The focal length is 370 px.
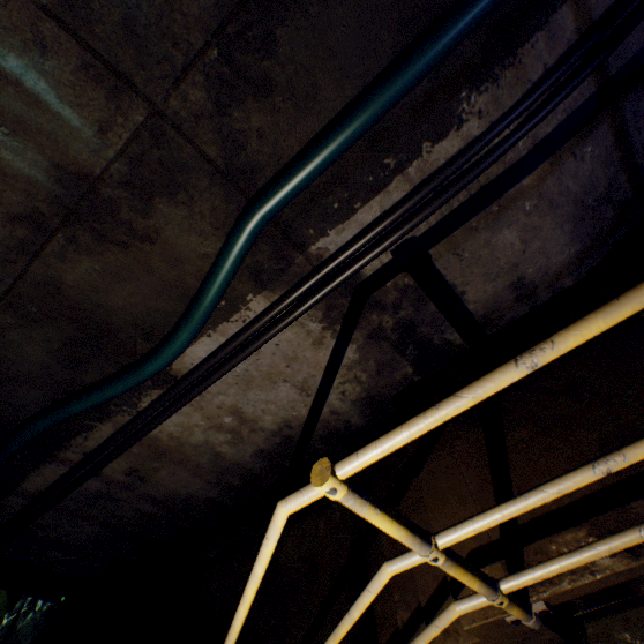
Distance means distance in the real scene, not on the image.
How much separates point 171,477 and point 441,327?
2.53 metres

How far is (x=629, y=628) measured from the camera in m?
1.87

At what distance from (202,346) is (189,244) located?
72 cm

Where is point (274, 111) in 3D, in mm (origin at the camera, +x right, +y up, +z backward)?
(-218, 952, -1669)

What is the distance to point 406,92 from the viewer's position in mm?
1600

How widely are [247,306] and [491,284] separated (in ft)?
4.95

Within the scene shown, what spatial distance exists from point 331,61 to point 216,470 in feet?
9.76

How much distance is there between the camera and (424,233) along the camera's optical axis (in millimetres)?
2088

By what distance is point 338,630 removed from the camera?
1.47 m

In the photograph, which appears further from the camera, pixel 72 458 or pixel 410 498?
pixel 72 458

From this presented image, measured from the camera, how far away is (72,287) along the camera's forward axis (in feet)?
6.72

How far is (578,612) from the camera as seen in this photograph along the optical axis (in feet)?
6.25

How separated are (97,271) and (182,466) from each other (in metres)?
1.82

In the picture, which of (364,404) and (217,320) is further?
(364,404)

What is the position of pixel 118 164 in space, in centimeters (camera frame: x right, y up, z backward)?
(-94, 73, -169)

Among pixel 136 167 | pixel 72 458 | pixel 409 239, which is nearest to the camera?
pixel 136 167

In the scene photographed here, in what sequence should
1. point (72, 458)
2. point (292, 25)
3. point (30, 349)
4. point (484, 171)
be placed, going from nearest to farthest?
point (292, 25) < point (484, 171) < point (30, 349) < point (72, 458)

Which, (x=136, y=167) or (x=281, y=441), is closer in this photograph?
(x=136, y=167)

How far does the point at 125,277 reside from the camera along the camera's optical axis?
206 centimetres

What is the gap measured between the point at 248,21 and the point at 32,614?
647cm

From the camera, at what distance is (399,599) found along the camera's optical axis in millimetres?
2147

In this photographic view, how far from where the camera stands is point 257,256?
2.08 m

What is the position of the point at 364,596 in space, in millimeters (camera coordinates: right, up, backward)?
(149, -978, -1319)
